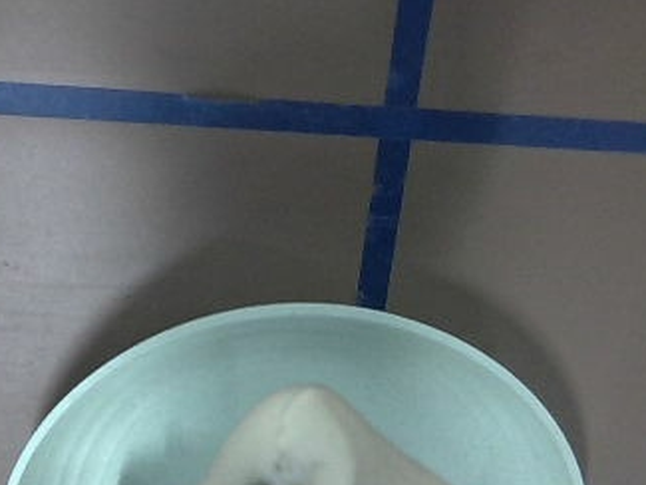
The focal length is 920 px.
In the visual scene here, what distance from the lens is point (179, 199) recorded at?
280 millimetres

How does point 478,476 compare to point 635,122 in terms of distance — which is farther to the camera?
point 478,476

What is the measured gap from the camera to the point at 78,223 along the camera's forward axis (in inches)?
11.00

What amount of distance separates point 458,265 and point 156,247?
96 mm

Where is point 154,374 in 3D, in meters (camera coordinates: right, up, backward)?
(-0.054, -0.042, -0.292)

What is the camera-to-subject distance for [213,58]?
26.3 cm

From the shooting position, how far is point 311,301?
300 millimetres

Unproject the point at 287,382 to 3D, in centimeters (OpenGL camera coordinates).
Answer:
(-1.2, -4.6, -30.6)

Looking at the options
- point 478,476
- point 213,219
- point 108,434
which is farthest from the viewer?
point 478,476

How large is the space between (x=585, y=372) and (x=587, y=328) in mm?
17

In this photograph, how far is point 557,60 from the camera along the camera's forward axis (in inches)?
10.84

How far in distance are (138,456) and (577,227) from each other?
0.534ft

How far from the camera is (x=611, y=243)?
0.30 meters

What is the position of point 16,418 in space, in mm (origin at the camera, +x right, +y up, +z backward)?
(-104, -60, -306)

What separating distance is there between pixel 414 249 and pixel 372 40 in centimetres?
6.9

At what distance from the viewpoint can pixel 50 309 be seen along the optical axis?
29.0cm

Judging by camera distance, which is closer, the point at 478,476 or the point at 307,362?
the point at 307,362

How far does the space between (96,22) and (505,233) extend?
14.1 centimetres

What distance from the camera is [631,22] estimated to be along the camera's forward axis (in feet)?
0.90

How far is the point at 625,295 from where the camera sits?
0.31 meters

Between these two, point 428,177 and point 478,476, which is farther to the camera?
point 478,476

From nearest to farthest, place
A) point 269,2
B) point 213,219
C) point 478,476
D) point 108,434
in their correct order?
point 269,2 < point 213,219 < point 108,434 < point 478,476

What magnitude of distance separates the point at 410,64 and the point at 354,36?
1.9cm
